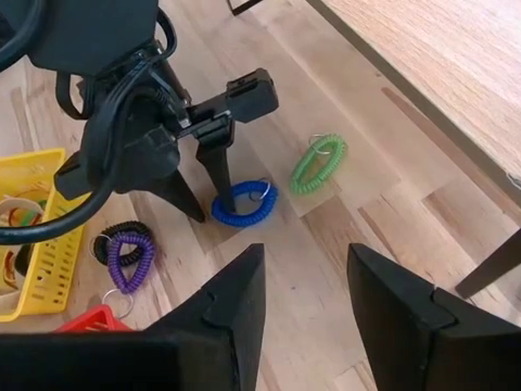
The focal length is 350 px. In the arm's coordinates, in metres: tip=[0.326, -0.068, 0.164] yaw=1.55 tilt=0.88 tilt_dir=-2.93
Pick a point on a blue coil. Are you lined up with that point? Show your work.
Blue coil: at (241, 204)
Spot straight below the gripper: (357, 329)
Offset right in the picture ≈ -0.094 m
Offset up in the picture ≈ 0.110 m
Picture right, in the arm's axes = (cos(yaw), sin(yaw)) = (cos(1.55), sin(1.55)) = (0.021, 1.000)
Picture up, in the arm's axes = (-sin(yaw), cos(yaw)) = (-1.000, 0.021)
Move = offset right · picture right + offset up · picture up = -0.094 · (0.021, 1.000) + 0.110 · (-1.000, 0.021) = (-0.112, -0.092) m
Goal = tip + move = (0.326, -0.068) + (-0.112, -0.092) = (0.214, -0.160) m
Distance to move = √((-0.112)² + (-0.092)²) = 0.145 m
Lined up (within 0.02 m)? 0.145 ≥ 0.02, so no
